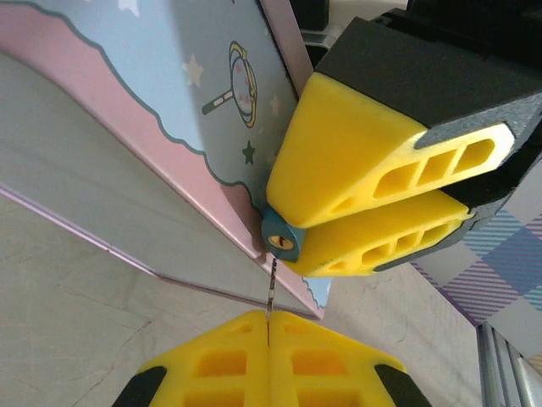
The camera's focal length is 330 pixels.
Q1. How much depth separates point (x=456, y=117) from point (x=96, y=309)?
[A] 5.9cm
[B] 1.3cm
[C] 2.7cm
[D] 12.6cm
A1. D

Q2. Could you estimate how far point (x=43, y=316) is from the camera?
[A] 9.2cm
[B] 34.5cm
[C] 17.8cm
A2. C

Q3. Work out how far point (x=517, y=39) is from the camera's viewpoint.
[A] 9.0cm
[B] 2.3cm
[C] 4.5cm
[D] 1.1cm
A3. A

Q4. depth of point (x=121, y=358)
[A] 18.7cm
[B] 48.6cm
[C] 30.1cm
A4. A

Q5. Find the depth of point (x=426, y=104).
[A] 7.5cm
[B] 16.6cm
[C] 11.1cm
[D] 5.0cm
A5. A

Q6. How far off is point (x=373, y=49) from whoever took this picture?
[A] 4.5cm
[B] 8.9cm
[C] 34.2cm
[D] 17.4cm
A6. B

